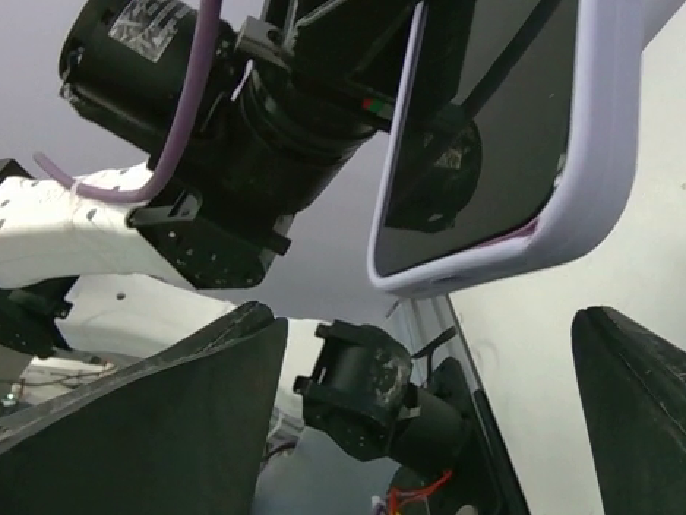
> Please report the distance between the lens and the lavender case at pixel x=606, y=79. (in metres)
0.095
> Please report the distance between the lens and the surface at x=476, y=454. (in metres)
0.506
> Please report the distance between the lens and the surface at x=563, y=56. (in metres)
0.097
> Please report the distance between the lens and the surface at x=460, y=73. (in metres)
0.133
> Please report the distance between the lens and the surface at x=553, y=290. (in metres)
0.556
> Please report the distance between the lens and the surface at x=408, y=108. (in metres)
0.156
